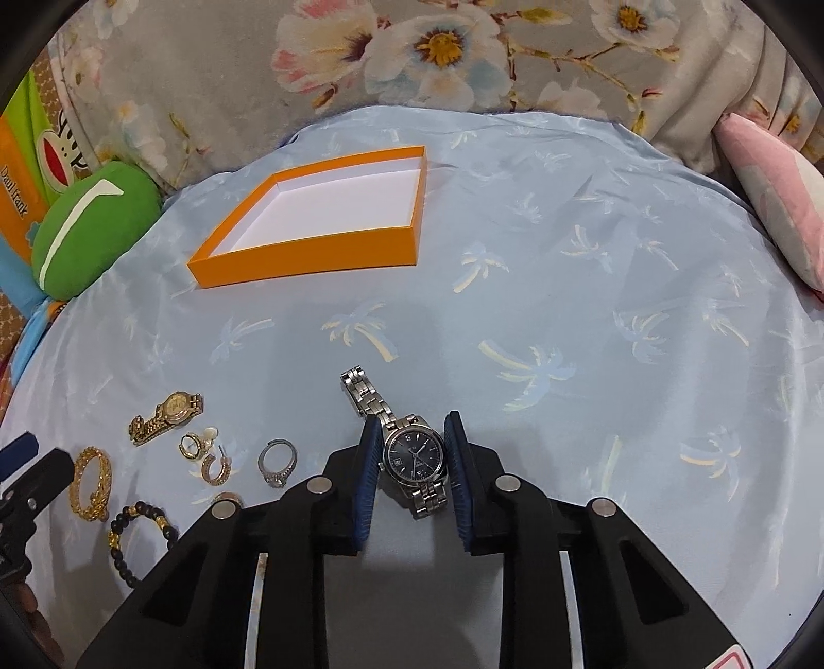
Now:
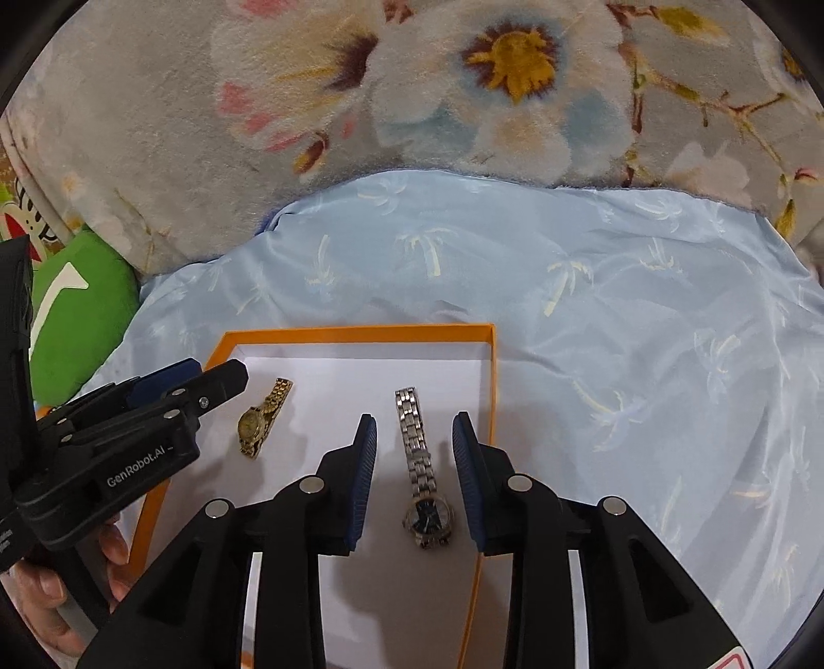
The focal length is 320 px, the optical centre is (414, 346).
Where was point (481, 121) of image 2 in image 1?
[422, 79]
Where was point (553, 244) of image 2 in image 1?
[458, 129]
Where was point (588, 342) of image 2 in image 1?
[474, 157]
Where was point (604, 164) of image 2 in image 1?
[496, 100]
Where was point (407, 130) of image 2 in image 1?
[382, 84]
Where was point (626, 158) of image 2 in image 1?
[509, 95]
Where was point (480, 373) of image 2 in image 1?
[419, 171]
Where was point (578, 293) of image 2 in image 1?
[468, 142]
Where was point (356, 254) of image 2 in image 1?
[353, 138]
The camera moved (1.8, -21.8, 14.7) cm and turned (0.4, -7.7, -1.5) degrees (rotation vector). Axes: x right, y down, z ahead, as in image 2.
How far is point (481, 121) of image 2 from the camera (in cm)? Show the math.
Same point in image 1: (422, 79)
Lens distortion: too large to triangulate
Depth by eye ≈ 20.3 cm
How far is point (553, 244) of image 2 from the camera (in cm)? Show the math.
Same point in image 1: (458, 129)
Lens distortion: too large to triangulate
Depth by eye ≈ 19.9 cm
